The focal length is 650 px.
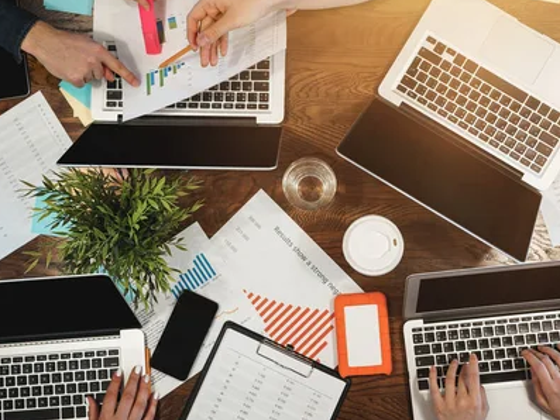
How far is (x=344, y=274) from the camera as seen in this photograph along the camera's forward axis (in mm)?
1347

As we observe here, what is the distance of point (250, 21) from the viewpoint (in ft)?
4.09

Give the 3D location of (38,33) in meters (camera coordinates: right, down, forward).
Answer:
(-0.49, -0.36, 1.35)

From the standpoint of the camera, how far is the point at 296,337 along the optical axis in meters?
1.34

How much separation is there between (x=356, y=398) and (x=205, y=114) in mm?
654

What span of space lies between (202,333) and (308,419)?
10.9 inches

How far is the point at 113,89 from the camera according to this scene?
133 cm

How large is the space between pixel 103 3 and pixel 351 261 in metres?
0.74

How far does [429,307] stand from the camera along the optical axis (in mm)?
1293

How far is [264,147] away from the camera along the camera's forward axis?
1317 mm

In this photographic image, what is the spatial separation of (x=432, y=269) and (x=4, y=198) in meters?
0.91

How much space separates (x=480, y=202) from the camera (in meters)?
1.28

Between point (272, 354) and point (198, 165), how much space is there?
0.41 meters

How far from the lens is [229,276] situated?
1359 mm

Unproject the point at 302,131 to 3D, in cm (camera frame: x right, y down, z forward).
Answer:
(5, -16, 137)

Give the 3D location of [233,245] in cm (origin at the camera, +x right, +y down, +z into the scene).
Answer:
(-10, 7, 136)

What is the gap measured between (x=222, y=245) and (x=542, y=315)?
2.19ft

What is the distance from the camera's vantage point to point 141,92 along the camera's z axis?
131 centimetres
